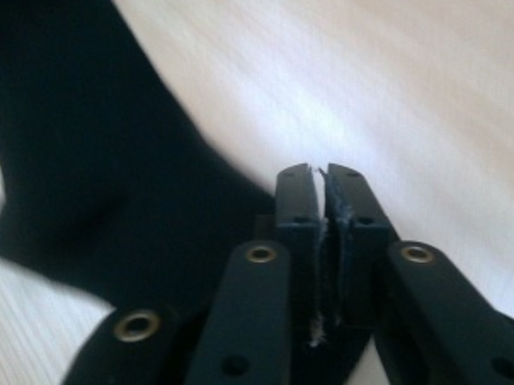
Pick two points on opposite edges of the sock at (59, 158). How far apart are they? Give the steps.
Real size: about 8.6 cm
Endpoints: (5, 203), (159, 79)
Size in pixels = sqrt((159 - 5)^2 + (203 - 79)^2) = 198 px
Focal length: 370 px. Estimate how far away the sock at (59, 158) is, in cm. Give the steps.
Depth = focal length * real size / size in pixels = 370 * 8.6 / 198 = 16.1 cm
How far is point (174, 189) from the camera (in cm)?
15.5
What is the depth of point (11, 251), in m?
0.15
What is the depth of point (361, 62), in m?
0.18
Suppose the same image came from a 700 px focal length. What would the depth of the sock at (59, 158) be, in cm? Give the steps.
Depth = focal length * real size / size in pixels = 700 * 8.6 / 198 = 30.4 cm
